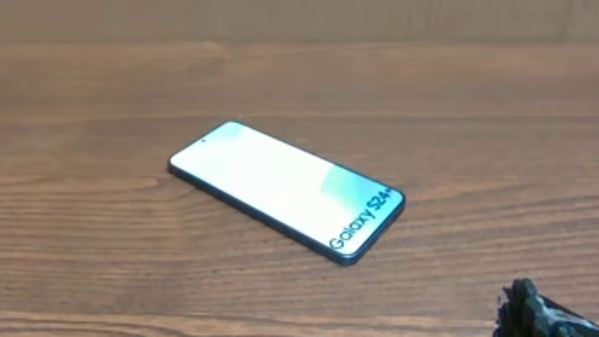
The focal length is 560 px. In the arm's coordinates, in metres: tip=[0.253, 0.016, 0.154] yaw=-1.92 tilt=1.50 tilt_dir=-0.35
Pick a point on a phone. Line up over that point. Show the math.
Phone: pixel (304, 194)
Going straight down, the gripper lands: below the image
Offset right in the image ~ 0.043 m
Offset up in the image ~ 0.237 m
Image right, in the arm's axes = (cos(yaw), sin(yaw)) = (cos(-1.92), sin(-1.92)) = (-0.342, -0.940)
Image up, in the arm's axes = (-sin(yaw), cos(yaw)) = (0.940, -0.342)
Move = offset right * image right + offset up * image up = 0.043 * (-0.342, -0.940) + 0.237 * (0.940, -0.342) = (0.208, -0.121) m
New position = tip + move = (0.253, 0.016) + (0.208, -0.121) = (0.461, -0.105) m
Length of the move = sqrt(0.208**2 + (-0.121)**2) = 0.241 m
Lined up before moving (within 0.02 m)? 0.241 >= 0.02, so no
